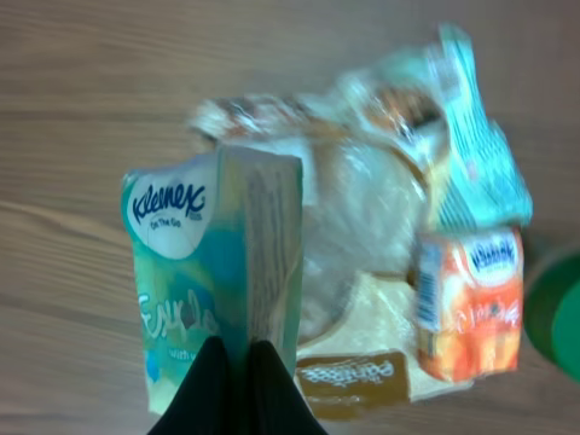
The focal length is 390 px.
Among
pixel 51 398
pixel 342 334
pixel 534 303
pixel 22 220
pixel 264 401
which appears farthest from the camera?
pixel 51 398

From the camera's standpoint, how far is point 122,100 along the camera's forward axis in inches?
10.03

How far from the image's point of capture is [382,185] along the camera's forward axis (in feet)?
0.73

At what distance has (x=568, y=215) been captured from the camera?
10.73 inches

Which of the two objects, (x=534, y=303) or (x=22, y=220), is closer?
(x=534, y=303)

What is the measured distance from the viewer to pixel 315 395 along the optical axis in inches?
10.31

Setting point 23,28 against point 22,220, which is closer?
point 23,28

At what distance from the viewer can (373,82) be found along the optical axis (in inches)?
8.38

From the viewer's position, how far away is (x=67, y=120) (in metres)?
0.26

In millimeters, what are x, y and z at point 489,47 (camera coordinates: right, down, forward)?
(123, -105, 255)

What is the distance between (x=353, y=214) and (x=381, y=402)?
0.453 ft

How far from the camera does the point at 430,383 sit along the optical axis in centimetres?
26.6

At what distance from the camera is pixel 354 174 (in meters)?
0.22

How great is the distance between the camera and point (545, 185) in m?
0.27

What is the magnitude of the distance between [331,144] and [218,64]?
98mm

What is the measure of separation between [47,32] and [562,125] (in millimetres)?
340

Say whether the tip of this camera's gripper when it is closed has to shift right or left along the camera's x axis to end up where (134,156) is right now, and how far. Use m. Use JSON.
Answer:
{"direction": "left", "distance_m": 0.097}

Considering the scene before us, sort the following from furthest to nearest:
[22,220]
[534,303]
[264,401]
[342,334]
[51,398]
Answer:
[51,398]
[22,220]
[342,334]
[534,303]
[264,401]

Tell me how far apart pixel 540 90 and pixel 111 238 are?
299mm

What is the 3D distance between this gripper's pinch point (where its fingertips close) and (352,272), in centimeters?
14.6

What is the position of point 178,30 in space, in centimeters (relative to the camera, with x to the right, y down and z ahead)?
(-7.3, -12.2, 24.8)

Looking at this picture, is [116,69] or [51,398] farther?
[51,398]

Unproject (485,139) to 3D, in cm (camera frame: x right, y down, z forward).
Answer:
(11.2, -4.5, 23.7)

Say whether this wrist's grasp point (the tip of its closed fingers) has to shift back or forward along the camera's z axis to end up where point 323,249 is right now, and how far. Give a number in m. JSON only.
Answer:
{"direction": "forward", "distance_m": 0.138}

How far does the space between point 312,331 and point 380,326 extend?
0.04 metres

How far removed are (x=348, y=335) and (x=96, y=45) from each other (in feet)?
0.82

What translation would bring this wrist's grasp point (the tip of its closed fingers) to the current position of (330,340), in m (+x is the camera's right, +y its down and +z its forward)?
(0.034, 0.041, 0.151)
